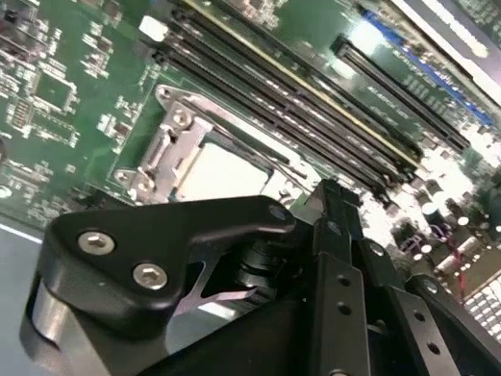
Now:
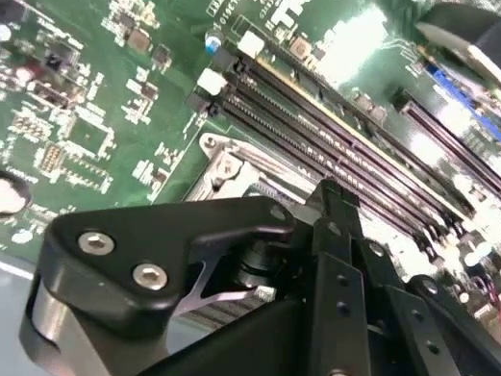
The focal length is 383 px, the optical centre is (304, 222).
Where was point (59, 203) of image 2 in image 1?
[33, 158]
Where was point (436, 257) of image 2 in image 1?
[390, 203]
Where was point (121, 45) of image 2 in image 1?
[74, 0]
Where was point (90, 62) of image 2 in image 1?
[48, 18]
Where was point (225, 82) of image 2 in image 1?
[167, 30]
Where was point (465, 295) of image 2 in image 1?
[428, 247]
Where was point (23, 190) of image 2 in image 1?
[0, 147]
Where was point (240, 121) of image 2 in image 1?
[189, 71]
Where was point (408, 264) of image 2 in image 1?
[369, 217]
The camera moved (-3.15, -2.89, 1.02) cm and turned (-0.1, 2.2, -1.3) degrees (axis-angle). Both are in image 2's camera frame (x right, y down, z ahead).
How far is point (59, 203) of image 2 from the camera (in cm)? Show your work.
In image 1: (33, 158)
Lens distortion: small
Without the rotation = (33, 158) rotated by (0.1, -2.2, 1.3) degrees = (12, 149)
Parallax in y = 149 − 203 = -54 px
Pixels from centre = 149 − 222 = -73 px
Depth = (focal length × move down − pixels from centre × move ahead) ÷ parallax = (383 × (-2.89) − (-73) × 1.02) ÷ (-54) = (-1106.87 − (-74.46)) ÷ (-54) = -1032.41 ÷ (-54) = 19.1 cm
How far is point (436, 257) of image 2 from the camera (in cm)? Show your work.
In image 1: (390, 203)
Lens distortion: small
Without the rotation = (390, 203) rotated by (0.1, -2.2, 1.3) degrees = (375, 204)
Parallax in x = 375 − 436 = -61 px
Pixels from centre = 375 − 304 = 71 px
Depth = (focal length × move right − pixels from centre × move ahead) ÷ parallax = (383 × (-3.15) − 71 × 1.02) ÷ (-61) = (-1206.45 − 72.42) ÷ (-61) = -1278.87 ÷ (-61) = 21.0 cm
